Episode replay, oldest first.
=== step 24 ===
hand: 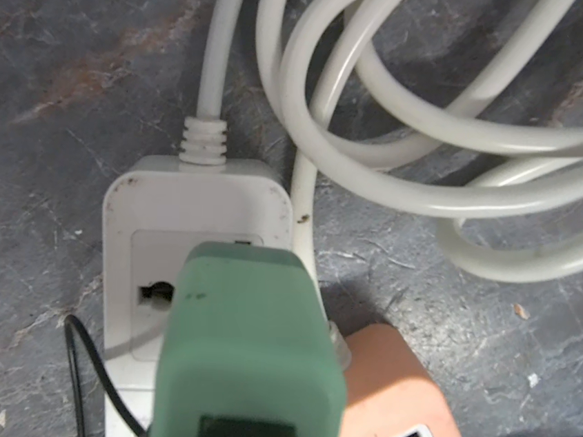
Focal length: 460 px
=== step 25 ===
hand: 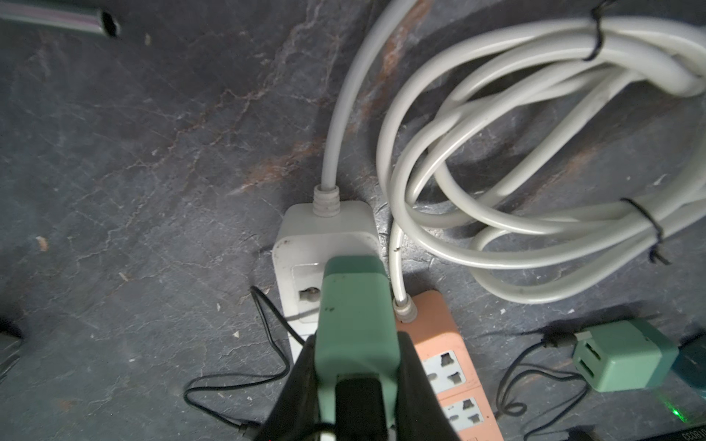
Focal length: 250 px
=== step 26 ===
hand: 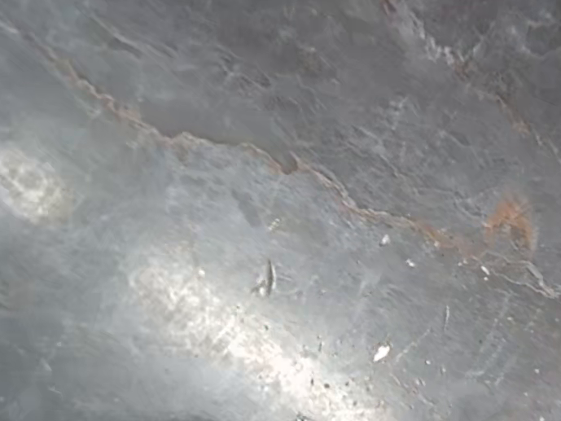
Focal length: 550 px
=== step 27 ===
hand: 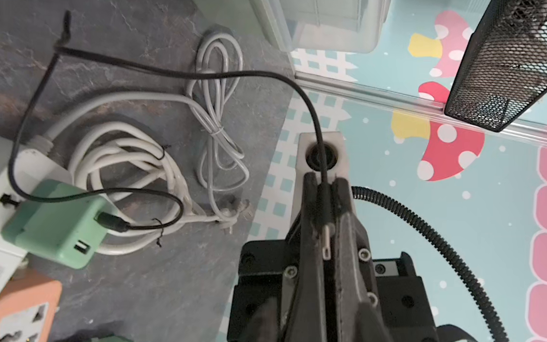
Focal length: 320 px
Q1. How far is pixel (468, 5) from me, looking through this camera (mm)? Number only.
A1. 479

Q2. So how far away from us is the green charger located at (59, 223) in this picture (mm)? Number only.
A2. 216

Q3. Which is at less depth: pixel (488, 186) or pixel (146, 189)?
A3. pixel (146, 189)

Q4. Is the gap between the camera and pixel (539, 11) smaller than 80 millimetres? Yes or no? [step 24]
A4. No.

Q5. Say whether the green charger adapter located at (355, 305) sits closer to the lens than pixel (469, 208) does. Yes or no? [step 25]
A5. Yes.

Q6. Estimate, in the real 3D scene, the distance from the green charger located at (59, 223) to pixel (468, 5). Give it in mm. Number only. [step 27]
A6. 592

